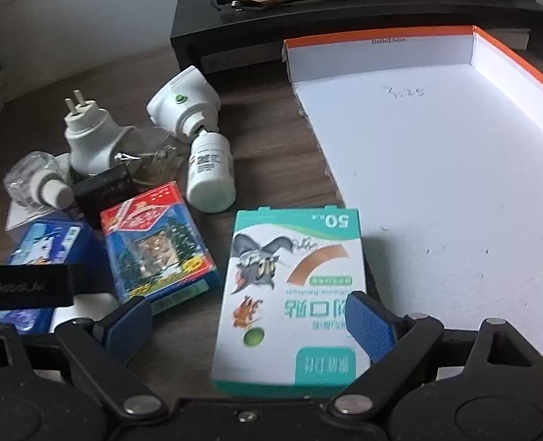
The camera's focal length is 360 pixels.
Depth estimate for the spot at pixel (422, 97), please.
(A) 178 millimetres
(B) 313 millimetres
(B) 313 millimetres

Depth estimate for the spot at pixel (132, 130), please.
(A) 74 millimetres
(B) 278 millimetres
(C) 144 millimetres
(B) 278 millimetres

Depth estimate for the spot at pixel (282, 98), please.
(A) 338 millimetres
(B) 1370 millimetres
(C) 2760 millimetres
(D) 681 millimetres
(A) 338 millimetres

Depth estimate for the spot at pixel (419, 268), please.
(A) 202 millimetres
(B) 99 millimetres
(A) 202 millimetres

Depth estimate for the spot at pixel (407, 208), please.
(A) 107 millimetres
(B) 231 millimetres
(B) 231 millimetres

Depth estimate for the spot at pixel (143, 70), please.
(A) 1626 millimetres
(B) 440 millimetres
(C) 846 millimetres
(B) 440 millimetres

